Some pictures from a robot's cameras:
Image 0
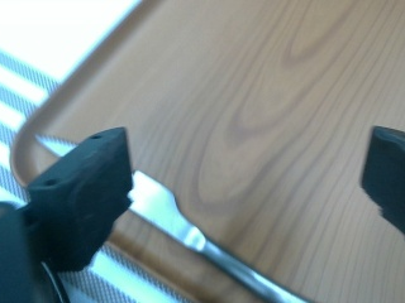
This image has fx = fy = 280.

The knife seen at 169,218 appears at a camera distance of 16.7 cm.
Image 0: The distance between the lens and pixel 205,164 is 17.7 cm.
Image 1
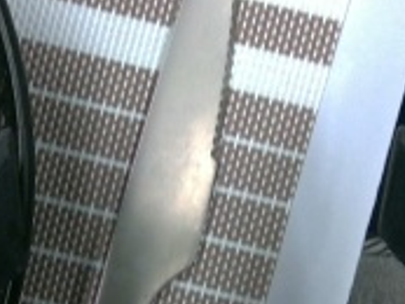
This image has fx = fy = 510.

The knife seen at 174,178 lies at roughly 12.6 cm from the camera.
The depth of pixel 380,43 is 13.1 cm.
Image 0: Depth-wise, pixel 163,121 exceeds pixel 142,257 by 3.0 cm.
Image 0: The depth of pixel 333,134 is 18.0 cm.
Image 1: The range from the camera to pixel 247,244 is 12.9 cm.
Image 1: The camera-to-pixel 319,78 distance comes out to 13.0 cm.
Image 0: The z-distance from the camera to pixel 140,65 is 20.7 cm.
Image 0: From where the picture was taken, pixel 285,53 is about 20.4 cm away.
